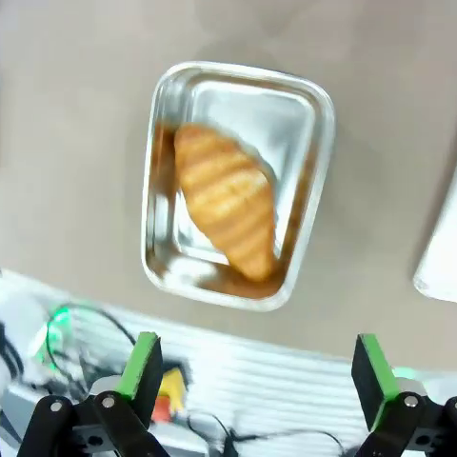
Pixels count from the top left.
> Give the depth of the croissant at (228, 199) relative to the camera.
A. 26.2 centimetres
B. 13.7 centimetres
A. 26.2 centimetres
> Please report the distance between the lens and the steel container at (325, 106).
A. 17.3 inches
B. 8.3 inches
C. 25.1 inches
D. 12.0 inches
B. 8.3 inches
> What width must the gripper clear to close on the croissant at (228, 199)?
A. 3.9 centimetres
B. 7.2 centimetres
B. 7.2 centimetres
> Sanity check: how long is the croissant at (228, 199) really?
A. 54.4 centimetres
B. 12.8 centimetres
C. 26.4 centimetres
B. 12.8 centimetres
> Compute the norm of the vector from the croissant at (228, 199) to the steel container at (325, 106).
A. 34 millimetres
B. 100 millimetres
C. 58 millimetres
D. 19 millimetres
B. 100 millimetres
